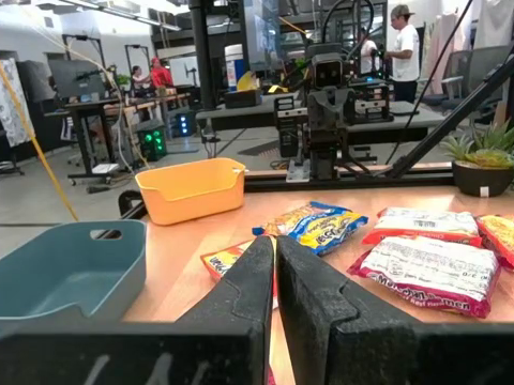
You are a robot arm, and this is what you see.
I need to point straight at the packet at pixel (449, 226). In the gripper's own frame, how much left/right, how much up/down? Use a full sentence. To center the packet at pixel (449, 226) on the tool axis, the gripper moves 0.253 m to the right and 0.134 m down.
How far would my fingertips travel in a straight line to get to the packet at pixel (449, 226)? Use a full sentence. The distance from the fingertips to the packet at pixel (449, 226) is 0.423 m.
